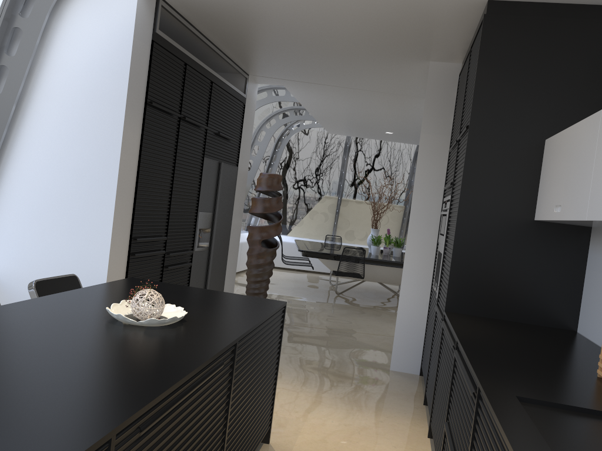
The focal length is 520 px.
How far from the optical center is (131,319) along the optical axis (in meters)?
2.11

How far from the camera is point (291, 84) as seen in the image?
6.38 meters

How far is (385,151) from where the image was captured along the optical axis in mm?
11354

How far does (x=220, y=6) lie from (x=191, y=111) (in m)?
1.06

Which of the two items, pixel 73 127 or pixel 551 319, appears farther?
pixel 73 127

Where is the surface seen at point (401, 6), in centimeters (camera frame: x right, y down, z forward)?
(70, -153, 365)

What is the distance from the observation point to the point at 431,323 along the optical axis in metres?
4.41

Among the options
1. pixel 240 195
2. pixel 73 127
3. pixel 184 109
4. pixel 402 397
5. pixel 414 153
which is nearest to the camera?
pixel 73 127

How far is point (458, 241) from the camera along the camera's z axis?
3.41 meters

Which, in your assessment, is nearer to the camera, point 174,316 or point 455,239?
point 174,316

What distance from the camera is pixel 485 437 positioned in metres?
1.75

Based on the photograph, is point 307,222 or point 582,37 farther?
point 307,222

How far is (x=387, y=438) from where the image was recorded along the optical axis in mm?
3374

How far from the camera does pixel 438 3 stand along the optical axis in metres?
3.52

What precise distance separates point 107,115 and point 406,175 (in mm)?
8640

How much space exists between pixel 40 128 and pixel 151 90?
0.87 metres

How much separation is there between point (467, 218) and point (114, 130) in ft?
8.37

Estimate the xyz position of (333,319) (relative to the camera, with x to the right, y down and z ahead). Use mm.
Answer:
(432, 1242, 6907)

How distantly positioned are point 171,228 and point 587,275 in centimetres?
331

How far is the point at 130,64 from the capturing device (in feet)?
12.3

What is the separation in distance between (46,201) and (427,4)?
3084 millimetres

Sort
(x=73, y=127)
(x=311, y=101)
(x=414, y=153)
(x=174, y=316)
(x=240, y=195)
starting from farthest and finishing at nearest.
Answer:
(x=414, y=153) > (x=311, y=101) > (x=240, y=195) > (x=73, y=127) > (x=174, y=316)

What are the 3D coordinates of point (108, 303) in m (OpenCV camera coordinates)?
(-0.92, 0.37, 2.48)
